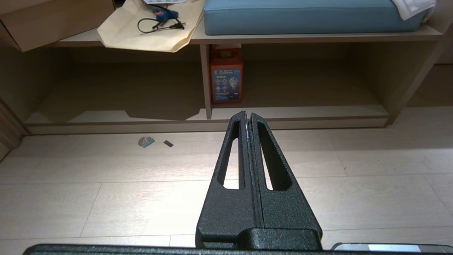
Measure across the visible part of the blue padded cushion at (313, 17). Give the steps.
Physical size ≈ 77.2 cm
Edge pixels: (204, 17), (430, 17)
Size in the image = 430 - 204 = 226 px
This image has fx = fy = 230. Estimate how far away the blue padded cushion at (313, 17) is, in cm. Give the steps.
Depth = focal length × physical size / size in the image = 230 × 77.2 / 226 = 78.6 cm
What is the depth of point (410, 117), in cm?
108.6
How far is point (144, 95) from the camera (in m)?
1.096
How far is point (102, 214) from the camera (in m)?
0.768
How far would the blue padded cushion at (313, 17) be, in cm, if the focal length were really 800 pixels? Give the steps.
Depth = focal length × physical size / size in the image = 800 × 77.2 / 226 = 273.3 cm
